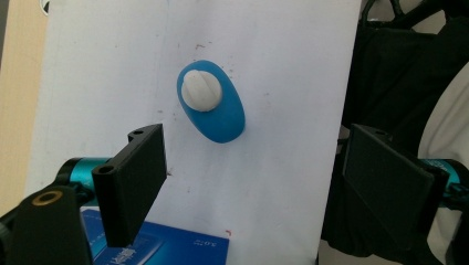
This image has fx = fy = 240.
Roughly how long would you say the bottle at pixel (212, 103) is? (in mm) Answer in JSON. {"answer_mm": 81}
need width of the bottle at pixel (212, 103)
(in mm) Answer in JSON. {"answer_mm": 49}
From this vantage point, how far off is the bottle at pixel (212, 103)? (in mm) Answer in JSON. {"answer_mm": 196}
